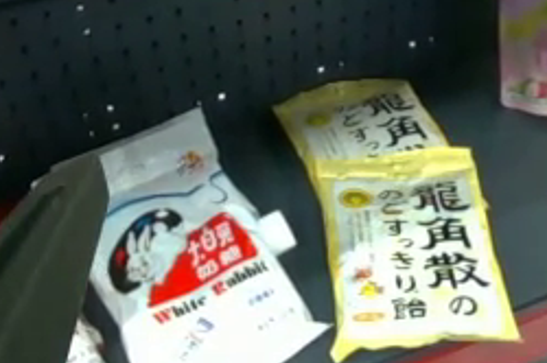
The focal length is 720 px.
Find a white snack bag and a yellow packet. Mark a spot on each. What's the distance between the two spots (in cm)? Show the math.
White snack bag: at (200, 298), depth ≈ 49.5 cm
Yellow packet: at (414, 270), depth ≈ 52.4 cm
Difference across the image ≈ 15.2 cm
Depth difference = 52.4 - 49.5 = 2.9 cm
Straight-line distance = √(difference across the image² + depth difference²) = √(15.2² + 2.9²) = 15.5 cm
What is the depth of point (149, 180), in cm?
54.9
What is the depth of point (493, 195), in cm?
60.7
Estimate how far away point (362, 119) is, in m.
0.642
